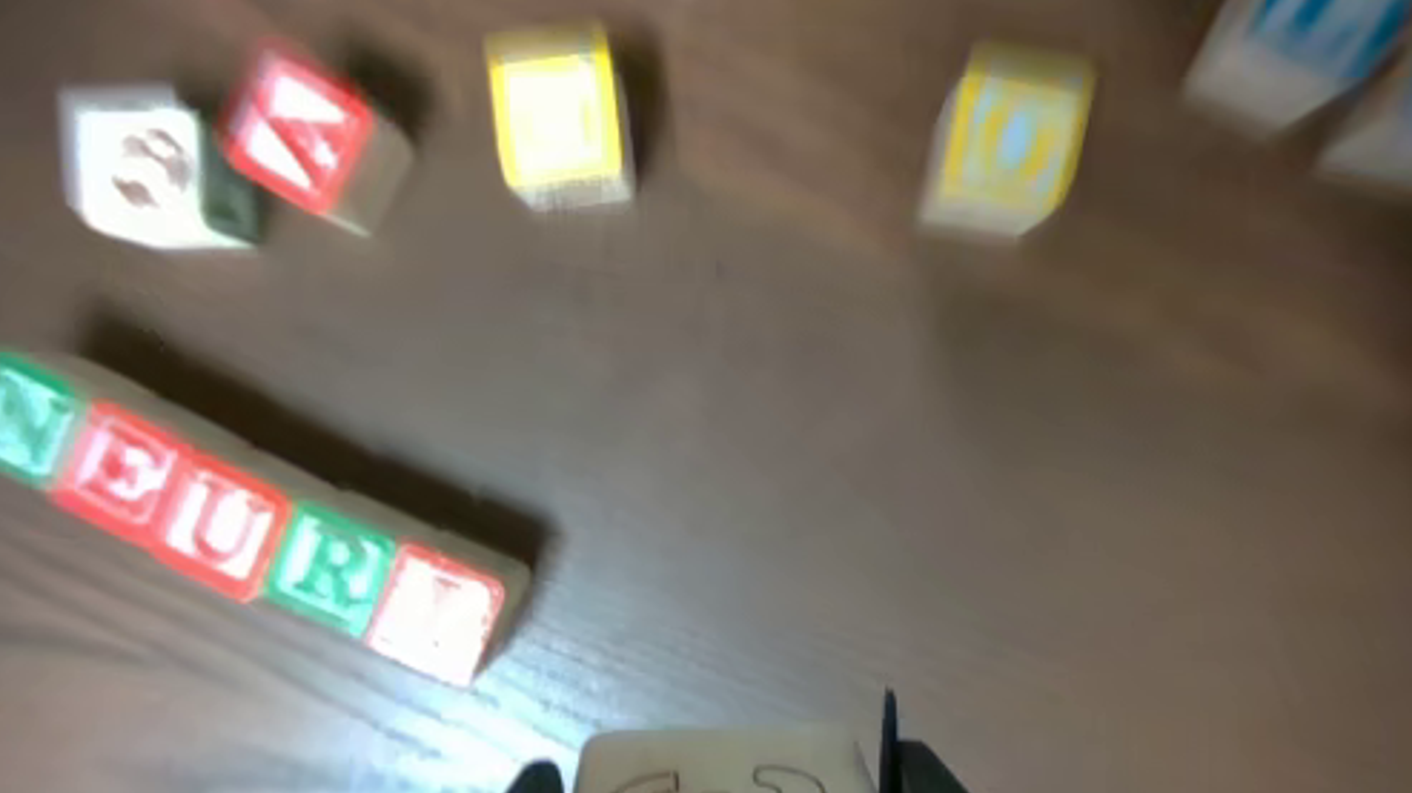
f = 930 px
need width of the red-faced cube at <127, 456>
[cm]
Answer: 2.7 centimeters
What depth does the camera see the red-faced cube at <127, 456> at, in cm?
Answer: 24.1 centimeters
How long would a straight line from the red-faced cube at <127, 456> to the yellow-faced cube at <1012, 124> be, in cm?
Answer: 23.9 centimeters
